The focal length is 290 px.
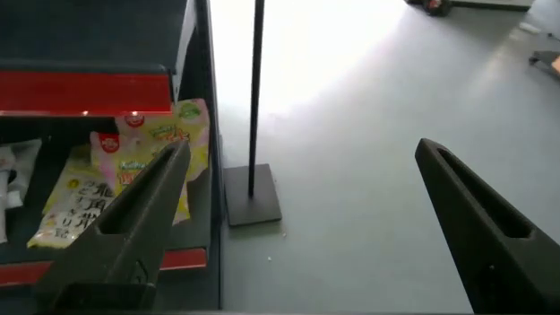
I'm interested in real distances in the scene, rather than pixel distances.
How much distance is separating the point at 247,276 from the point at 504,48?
276.1 centimetres

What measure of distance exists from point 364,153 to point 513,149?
91.0 cm

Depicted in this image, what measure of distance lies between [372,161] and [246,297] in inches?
35.36

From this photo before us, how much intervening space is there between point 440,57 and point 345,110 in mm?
1078

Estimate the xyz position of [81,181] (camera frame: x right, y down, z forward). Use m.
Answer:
(-0.430, 0.053, 0.637)

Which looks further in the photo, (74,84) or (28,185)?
(28,185)

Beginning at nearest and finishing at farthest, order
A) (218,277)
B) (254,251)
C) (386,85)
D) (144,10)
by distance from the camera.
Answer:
(144,10) → (218,277) → (254,251) → (386,85)

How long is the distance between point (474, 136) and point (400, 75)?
2.027ft

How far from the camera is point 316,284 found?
3.623 feet

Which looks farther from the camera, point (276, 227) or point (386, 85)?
point (386, 85)

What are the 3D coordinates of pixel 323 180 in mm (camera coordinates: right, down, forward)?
(213, 114, 1414)

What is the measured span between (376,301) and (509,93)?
185.3 cm

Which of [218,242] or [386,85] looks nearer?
[218,242]

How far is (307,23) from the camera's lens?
2283 mm

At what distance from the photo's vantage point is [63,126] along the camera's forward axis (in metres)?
0.691

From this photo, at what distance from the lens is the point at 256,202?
125.5 cm

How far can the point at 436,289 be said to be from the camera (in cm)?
113.1

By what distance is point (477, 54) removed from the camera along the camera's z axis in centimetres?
234.8

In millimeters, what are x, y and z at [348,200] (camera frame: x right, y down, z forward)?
(316, 200, 1359)

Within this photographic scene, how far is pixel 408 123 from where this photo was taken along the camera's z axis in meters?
1.745

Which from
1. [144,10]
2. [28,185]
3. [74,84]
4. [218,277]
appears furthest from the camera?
[218,277]

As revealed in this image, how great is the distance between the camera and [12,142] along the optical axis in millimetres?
695

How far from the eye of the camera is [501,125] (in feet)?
5.999
